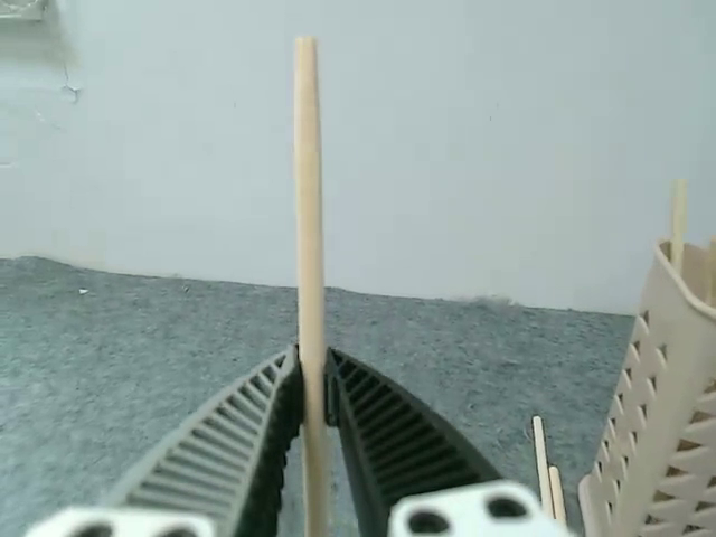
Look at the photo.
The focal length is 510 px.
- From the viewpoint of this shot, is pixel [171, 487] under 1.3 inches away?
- No
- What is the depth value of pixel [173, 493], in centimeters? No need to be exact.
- 8 centimeters
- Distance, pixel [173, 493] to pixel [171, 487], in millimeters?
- 1 millimeter
